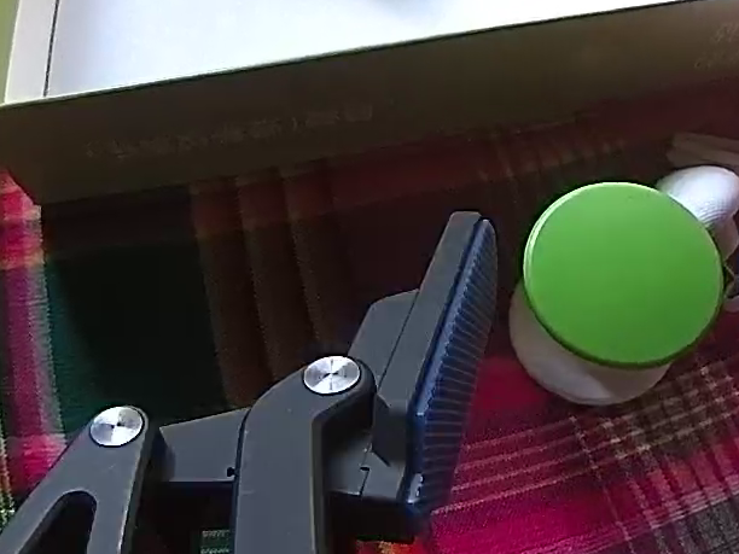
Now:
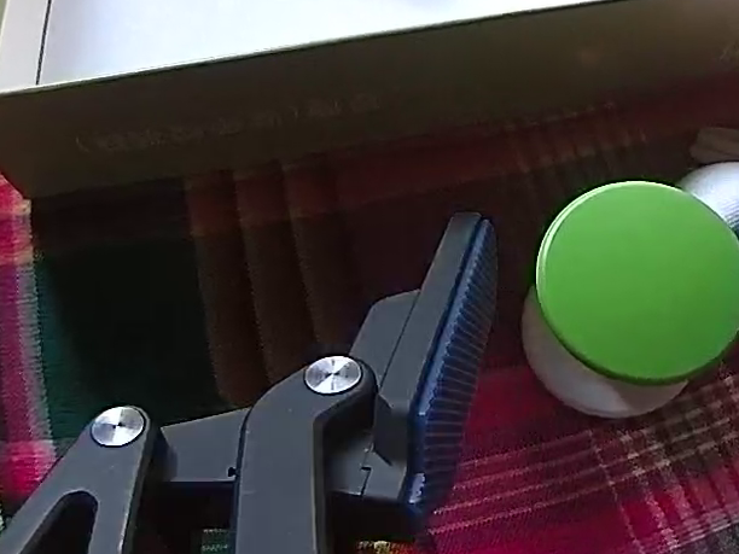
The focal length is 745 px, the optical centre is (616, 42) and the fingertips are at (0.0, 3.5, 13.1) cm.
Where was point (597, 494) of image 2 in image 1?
[582, 477]
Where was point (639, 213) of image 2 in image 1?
[618, 211]
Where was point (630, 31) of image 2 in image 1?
[611, 43]
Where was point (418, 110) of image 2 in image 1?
[410, 118]
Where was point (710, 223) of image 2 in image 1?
[685, 221]
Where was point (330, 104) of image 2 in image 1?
[327, 114]
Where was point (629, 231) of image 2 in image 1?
[609, 228]
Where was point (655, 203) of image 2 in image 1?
[632, 202]
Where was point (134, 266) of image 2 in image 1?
[142, 267]
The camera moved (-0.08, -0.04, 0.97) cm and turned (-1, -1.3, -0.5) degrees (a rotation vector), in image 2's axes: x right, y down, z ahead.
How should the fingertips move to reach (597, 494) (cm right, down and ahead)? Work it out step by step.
Match in image 1: (582, 477)
Lens distortion: too large to triangulate
Depth by eye ≈ 11.1 cm
Right of the camera ≈ -0.3 cm
Down from the camera ≈ 7.8 cm
Offset = (right, down, depth) − fingertips = (-0.3, 7.8, 11.1) − (0.0, 3.5, 13.1) = (-0.3, 4.3, -2.0) cm
Is that point where the fingertips would close? no
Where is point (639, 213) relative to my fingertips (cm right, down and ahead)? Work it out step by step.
Match in image 1: (618, 211)
Lens distortion: small
Without the rotation = (618, 211) rotated by (1, 1.3, 0.5) degrees = (633, 198)
Shift in y = 198 − 213 = -15 px
Pixels from centre = 198 − 42 = 156 px
Depth = (focal length × move down − pixels from centre × move ahead) ÷ shift = (745 × (-0.04) − 156 × 0.97) ÷ (-15) = (-29.8 − 151.32) ÷ (-15) = -181.12 ÷ (-15) = 12.1 cm
Right of the camera = (x − centre x) × depth ÷ focal length = (639 − 616) × 12.1 ÷ 745 = 0.4 cm
Down from the camera = (y − centre y) × depth ÷ focal length = (213 − 42) × 12.1 ÷ 745 = 2.8 cm
Offset = (right, down, depth) − fingertips = (0.4, 2.8, 12.1) − (0.0, 3.5, 13.1) = (0.4, -0.7, -1.0) cm
Is that point where the fingertips would close? yes
